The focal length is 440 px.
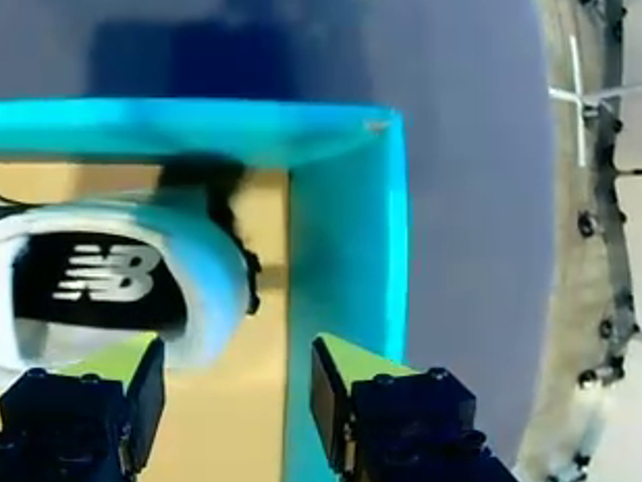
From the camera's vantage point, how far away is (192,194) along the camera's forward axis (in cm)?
25.3

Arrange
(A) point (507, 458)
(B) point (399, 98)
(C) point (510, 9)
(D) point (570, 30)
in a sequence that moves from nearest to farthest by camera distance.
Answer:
(B) point (399, 98) < (C) point (510, 9) < (A) point (507, 458) < (D) point (570, 30)

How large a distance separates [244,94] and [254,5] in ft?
0.204

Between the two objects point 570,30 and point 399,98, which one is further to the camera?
point 570,30

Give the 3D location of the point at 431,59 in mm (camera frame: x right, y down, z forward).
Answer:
(85, -128, 295)

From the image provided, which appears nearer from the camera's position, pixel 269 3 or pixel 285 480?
pixel 269 3

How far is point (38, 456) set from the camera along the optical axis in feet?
0.199

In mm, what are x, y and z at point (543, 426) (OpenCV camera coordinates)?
(917, 770, 1503)

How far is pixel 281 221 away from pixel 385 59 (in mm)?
133

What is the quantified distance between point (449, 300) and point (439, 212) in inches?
2.64

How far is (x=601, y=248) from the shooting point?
146.2 centimetres

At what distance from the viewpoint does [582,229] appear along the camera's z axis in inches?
54.80

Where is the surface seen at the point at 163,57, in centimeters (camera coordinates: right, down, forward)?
(-9.6, -11.2, 24.1)

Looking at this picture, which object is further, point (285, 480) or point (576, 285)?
point (576, 285)

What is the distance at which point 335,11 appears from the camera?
0.270 metres

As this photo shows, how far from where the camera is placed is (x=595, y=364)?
1.544 m

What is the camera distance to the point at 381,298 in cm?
15.4

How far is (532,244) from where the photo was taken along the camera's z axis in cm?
34.5

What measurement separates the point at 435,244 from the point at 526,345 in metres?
0.147

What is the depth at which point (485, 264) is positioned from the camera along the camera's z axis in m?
0.330

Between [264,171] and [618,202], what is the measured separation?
1729mm

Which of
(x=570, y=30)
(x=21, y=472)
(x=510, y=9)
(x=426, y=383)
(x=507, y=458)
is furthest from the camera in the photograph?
(x=570, y=30)

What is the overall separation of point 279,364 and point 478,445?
0.219m
